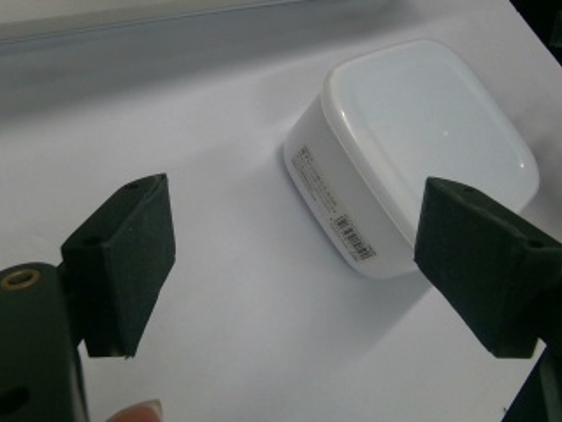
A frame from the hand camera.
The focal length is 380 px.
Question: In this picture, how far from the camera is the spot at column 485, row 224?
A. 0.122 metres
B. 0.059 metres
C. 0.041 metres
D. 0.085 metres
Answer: D

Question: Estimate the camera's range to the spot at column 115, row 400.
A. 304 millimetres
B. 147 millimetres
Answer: B

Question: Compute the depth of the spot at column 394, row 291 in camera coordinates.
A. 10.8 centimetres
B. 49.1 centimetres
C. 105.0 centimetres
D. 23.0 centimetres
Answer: D

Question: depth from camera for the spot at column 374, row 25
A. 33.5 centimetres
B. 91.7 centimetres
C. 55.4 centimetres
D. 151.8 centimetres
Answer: A

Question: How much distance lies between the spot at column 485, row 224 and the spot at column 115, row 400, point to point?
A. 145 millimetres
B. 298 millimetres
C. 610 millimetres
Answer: A

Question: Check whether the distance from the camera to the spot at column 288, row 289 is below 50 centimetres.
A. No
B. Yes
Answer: B

